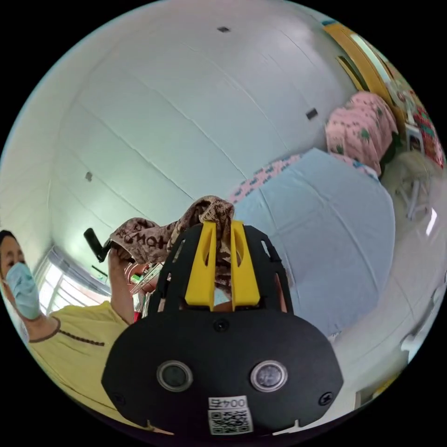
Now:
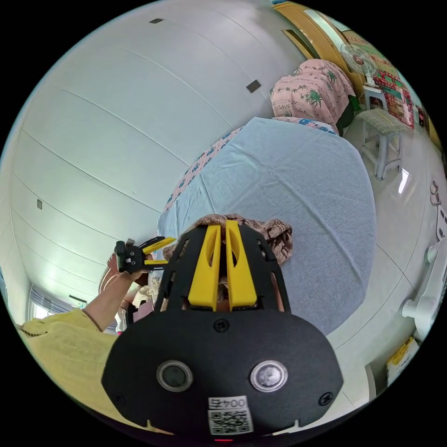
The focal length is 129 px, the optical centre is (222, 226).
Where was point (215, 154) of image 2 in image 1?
[276, 174]
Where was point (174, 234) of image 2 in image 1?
hidden
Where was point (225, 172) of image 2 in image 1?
[287, 194]
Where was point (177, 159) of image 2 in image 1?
[237, 170]
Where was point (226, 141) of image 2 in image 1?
[286, 165]
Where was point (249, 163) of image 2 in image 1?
[309, 191]
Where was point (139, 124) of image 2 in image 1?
[208, 131]
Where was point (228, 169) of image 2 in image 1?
[289, 191]
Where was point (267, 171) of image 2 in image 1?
[324, 202]
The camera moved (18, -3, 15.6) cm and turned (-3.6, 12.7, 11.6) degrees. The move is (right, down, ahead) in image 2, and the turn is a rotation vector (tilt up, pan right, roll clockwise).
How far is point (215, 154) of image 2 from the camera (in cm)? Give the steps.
Same point in image 1: (276, 174)
Lens distortion: too large to triangulate
Estimated depth ≈ 92.5 cm
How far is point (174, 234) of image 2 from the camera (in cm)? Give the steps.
Same point in image 1: hidden, so can't triangulate
Estimated depth ≈ 81.7 cm
